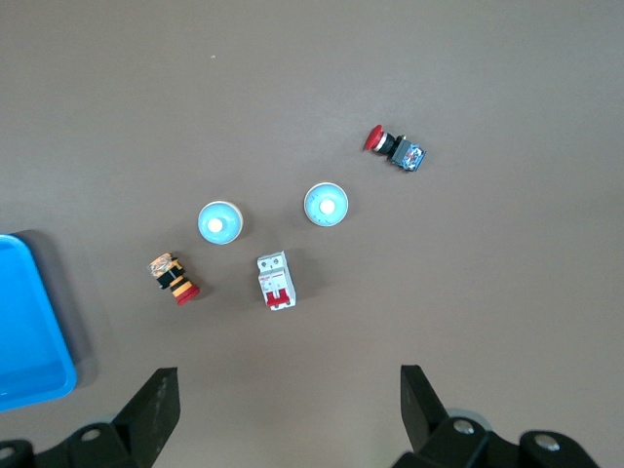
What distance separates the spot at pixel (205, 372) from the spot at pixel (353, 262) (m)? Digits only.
0.297
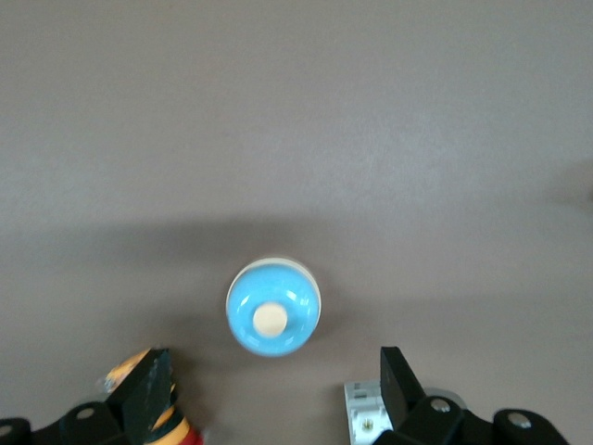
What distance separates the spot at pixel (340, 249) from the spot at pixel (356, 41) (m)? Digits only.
0.141
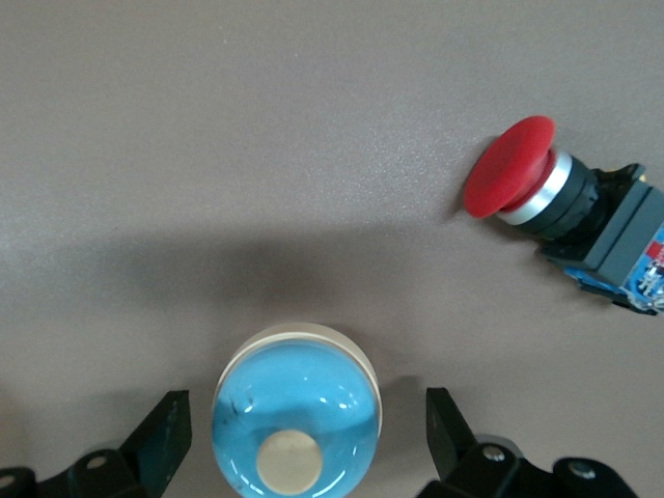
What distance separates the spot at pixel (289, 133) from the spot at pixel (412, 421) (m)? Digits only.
0.122
